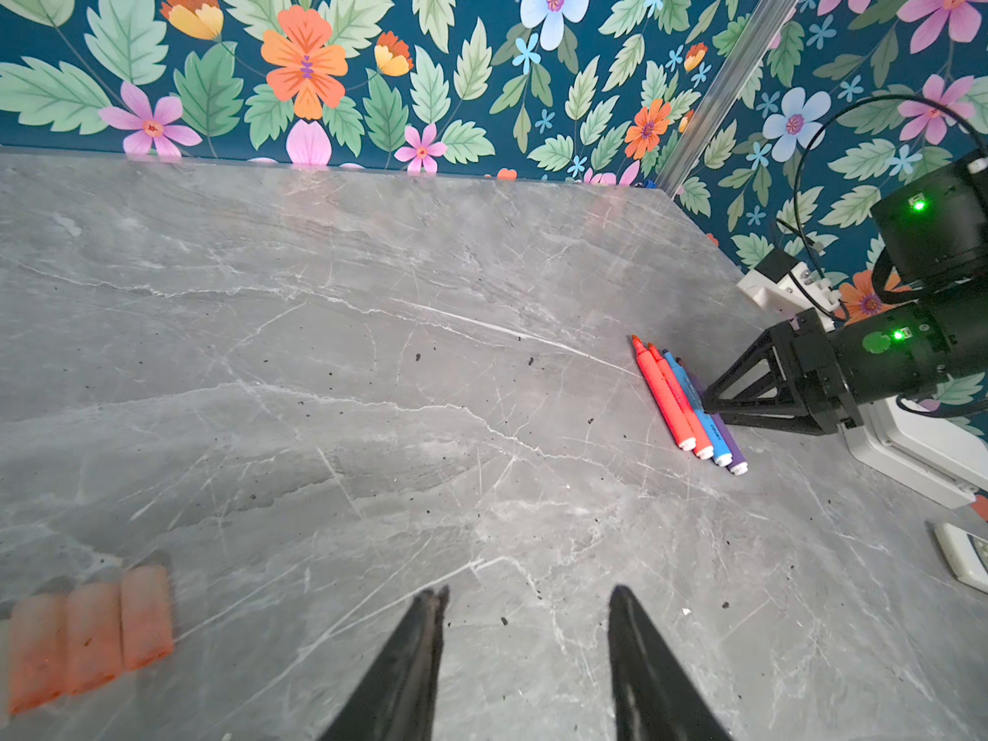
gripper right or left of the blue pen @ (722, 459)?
Left.
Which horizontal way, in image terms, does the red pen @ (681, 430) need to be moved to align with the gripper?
Left.
